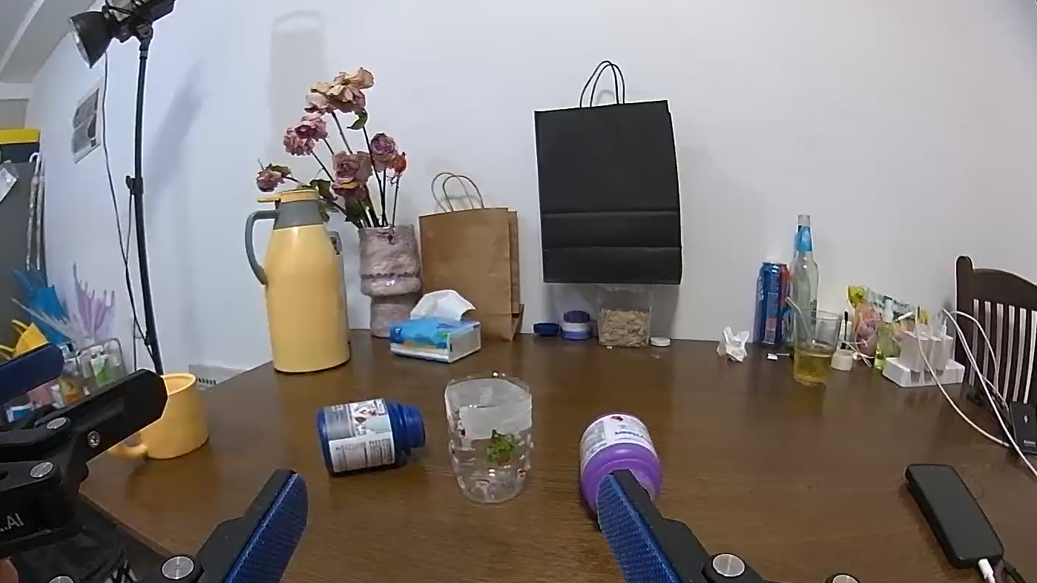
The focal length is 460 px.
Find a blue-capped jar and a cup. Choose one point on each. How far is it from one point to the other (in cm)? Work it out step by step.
Blue-capped jar: pixel (367, 434), depth ≈ 39.9 cm
Cup: pixel (182, 430), depth ≈ 44.4 cm
Gap across the image ≈ 22.9 cm
Depth gap = 44.4 - 39.9 = 4.5 cm
Distance = √(gap across the image² + depth gap²) = √(22.9² + 4.5²) = 23.3 cm
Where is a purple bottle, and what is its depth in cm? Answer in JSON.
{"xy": [618, 440], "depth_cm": 31.8}
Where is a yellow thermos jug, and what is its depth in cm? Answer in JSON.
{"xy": [301, 277], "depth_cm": 70.7}
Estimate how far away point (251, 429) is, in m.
0.518
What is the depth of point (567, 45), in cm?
75.9
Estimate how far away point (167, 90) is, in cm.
119.6
